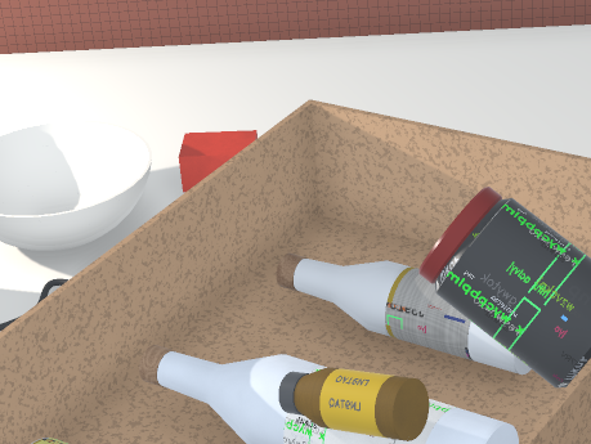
Q1. distance camera the spot at [475, 269]
Report lengths in meters. Roughly is fine. Format: JSON
A1. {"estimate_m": 1.2}

Q2. Tell me how far into the scene the bottle seen at [358, 402] sits, measured from the camera. Report lengths in meters. Roughly is fine. Format: JSON
A2. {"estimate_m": 1.1}

Q3. The jar seen at [527, 286] — depth in meters? Roughly is fine. Format: JSON
A3. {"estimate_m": 1.2}

